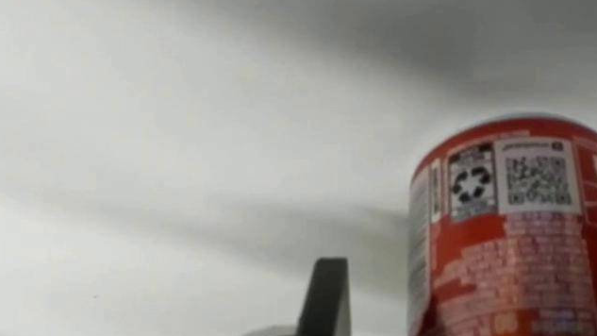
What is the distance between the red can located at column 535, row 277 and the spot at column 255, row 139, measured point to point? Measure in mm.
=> roughly 80mm
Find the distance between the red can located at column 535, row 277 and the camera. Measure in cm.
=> Close to 13.3cm.
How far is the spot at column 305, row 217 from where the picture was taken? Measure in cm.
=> That's 20.0cm.
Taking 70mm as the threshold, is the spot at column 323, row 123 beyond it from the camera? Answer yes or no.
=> Yes
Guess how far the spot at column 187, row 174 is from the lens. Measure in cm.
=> It's 19.3cm away.
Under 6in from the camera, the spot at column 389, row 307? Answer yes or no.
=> No
